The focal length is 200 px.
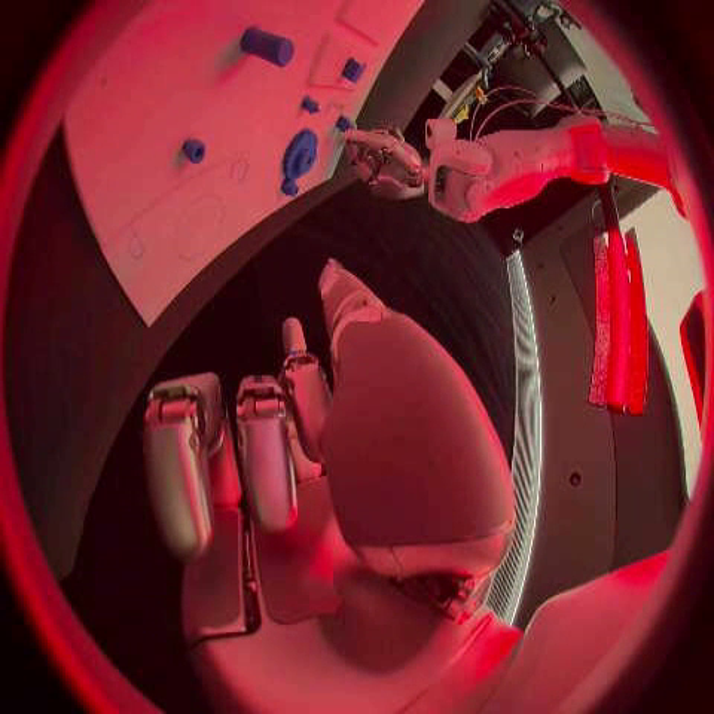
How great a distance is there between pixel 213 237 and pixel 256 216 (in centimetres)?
7.8

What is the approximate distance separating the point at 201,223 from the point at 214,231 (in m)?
0.027

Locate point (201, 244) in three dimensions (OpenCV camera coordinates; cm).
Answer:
(-16.9, -10.0, 17.4)

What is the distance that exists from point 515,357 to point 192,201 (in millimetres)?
2117

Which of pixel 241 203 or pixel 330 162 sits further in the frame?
pixel 330 162

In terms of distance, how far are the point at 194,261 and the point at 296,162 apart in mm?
165

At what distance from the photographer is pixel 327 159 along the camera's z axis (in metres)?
0.300

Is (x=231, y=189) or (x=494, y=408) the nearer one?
(x=231, y=189)

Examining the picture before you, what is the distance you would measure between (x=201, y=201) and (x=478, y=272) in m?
1.812

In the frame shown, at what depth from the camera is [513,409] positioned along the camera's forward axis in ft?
4.056

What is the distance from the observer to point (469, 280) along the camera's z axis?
128.4 centimetres

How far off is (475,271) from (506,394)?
0.817m

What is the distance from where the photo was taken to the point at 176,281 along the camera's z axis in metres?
0.166

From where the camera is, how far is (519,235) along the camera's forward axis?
1977 mm

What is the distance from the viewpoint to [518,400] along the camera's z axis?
4.167 ft

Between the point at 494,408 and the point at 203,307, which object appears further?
the point at 494,408

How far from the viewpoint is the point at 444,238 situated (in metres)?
1.251

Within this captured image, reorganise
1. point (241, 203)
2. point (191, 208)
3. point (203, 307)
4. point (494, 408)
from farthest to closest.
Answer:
point (494, 408)
point (203, 307)
point (241, 203)
point (191, 208)

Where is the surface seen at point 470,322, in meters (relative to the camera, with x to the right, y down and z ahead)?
(0.759, -0.173, 1.148)

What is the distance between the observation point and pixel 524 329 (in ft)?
5.004

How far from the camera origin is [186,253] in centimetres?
16.0

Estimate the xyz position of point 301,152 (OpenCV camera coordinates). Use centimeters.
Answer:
(-6.7, -21.3, 20.5)

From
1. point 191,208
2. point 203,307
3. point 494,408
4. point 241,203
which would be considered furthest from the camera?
point 494,408
